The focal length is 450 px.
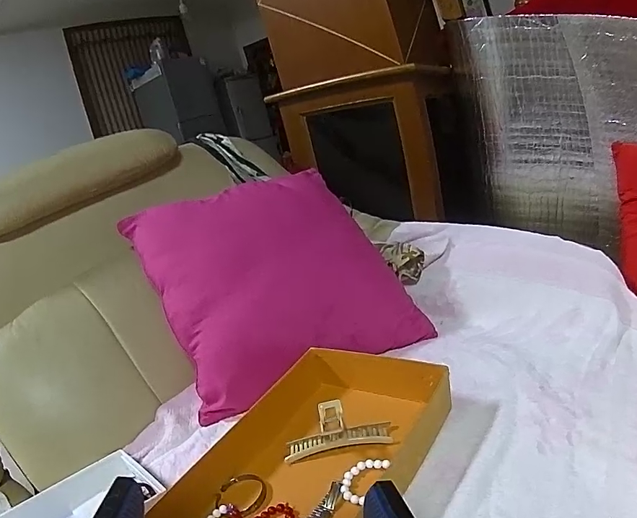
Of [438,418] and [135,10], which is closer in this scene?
[438,418]

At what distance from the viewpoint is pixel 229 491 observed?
43.3 cm

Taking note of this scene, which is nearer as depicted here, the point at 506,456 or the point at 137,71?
the point at 506,456

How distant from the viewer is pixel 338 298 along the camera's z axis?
63.9 centimetres

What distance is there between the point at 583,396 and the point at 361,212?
74.6 cm

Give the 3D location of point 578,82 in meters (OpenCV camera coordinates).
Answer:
(0.636, -0.466, 0.894)

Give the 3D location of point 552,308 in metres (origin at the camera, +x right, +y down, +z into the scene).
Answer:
(0.387, 0.058, 0.657)

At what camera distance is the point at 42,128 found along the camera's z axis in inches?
134.47

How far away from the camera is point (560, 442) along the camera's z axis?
1.332 feet

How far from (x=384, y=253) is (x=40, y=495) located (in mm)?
682

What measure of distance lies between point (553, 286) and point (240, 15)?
5481 millimetres

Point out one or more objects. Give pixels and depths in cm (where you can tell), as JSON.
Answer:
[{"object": "orange tray", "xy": [430, 399]}, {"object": "white blanket", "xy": [603, 438], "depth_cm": 39.2}]

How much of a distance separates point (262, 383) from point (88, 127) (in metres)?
4.129

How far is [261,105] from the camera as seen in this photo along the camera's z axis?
486.5cm

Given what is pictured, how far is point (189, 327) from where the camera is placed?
58.5 centimetres

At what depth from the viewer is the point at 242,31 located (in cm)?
507.4

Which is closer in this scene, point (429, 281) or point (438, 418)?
point (438, 418)

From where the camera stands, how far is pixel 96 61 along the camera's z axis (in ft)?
12.552
